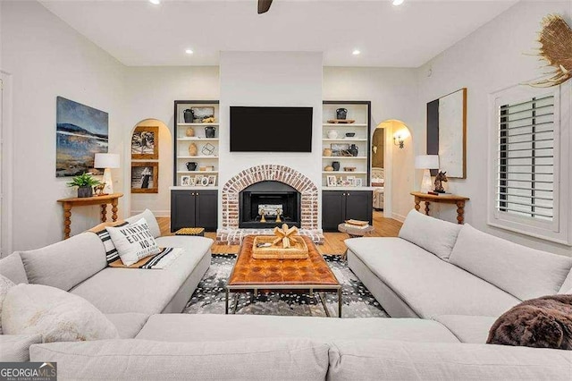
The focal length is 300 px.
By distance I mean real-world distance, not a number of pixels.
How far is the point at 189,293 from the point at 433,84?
17.3 ft

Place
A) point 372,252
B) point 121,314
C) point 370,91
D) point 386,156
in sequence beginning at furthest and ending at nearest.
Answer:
point 386,156, point 370,91, point 372,252, point 121,314

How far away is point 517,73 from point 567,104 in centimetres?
80

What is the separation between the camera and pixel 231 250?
4449 millimetres

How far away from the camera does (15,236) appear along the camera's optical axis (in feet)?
11.2

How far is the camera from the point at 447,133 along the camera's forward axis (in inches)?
196

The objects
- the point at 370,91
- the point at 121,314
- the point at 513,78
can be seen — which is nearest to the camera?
the point at 121,314

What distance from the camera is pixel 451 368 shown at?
759 millimetres

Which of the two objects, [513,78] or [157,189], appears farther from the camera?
[157,189]

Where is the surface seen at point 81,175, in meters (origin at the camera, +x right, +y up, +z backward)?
(-3.04, 0.22, -4.45)

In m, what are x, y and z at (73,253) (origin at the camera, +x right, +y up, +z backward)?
(-1.45, -0.43, -2.05)

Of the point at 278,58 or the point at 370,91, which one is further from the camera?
the point at 370,91

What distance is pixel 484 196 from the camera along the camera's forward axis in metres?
4.11

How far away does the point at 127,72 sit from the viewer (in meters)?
5.86

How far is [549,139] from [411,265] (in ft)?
6.99

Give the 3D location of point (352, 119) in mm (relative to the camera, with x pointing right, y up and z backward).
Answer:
(1362, 1453, -6113)

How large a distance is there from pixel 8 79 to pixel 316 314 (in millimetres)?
4090

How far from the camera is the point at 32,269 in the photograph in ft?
5.63

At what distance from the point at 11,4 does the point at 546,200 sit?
624cm

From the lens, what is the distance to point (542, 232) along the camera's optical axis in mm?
3207

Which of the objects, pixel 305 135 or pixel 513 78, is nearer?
pixel 513 78

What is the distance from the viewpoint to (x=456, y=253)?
2523 mm

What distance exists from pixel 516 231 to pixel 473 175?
3.46 ft
